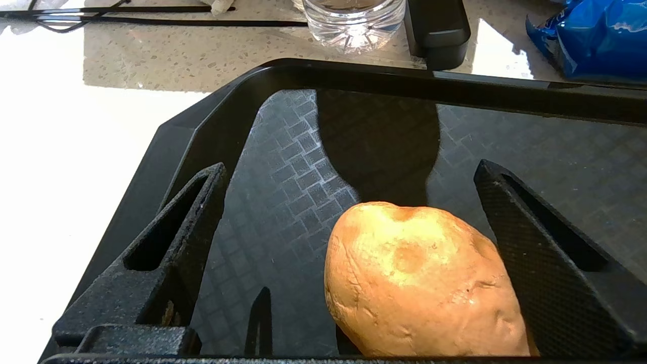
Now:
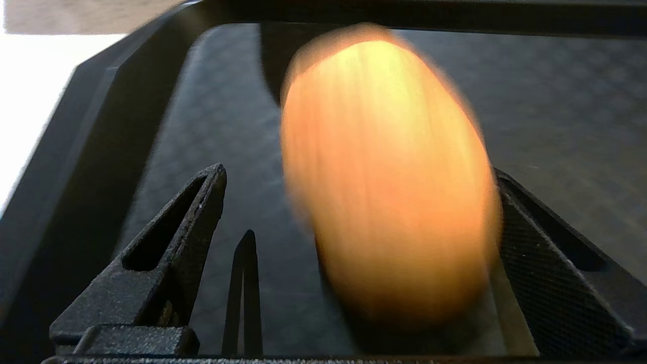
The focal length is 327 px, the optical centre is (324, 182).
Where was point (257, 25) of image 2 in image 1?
[314, 91]
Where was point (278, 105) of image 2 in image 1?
[335, 168]
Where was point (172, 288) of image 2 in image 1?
on the gripper
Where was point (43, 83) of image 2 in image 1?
[122, 128]
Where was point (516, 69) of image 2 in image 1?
[558, 152]
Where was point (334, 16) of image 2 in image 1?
[389, 89]
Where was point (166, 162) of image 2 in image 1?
[230, 212]
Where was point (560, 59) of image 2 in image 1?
[600, 146]
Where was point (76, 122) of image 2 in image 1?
[158, 173]
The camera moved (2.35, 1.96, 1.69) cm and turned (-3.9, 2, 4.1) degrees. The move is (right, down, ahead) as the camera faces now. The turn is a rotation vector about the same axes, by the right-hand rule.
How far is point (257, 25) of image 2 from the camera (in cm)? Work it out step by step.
Same point in image 1: (314, 91)
Lens distortion: small
Without the rotation = (314, 91) rotated by (3.9, -2, -4.1) degrees = (295, 68)
Disparity in y = 68 - 25 = 43 px
Pixels from centre = 68 - 182 = -114 px
Depth = (focal length * move down - pixels from centre * move ahead) / disparity = (327 * 1.96 - (-114) * 1.69) / 43 = (640.92 - (-192.66)) / 43 = 833.58 / 43 = 19.4 cm
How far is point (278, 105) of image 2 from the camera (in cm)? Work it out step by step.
Same point in image 1: (335, 168)
Lens distortion: small
Without the rotation = (335, 168) rotated by (3.9, -2, -4.1) degrees = (322, 145)
Disparity in x = 322 - 278 = 44 px
Pixels from centre = 322 - 324 = -2 px
Depth = (focal length * move right - pixels from centre * move ahead) / disparity = (327 * 2.35 - (-2) * 1.69) / 44 = (768.45 - (-3.38)) / 44 = 771.83 / 44 = 17.5 cm
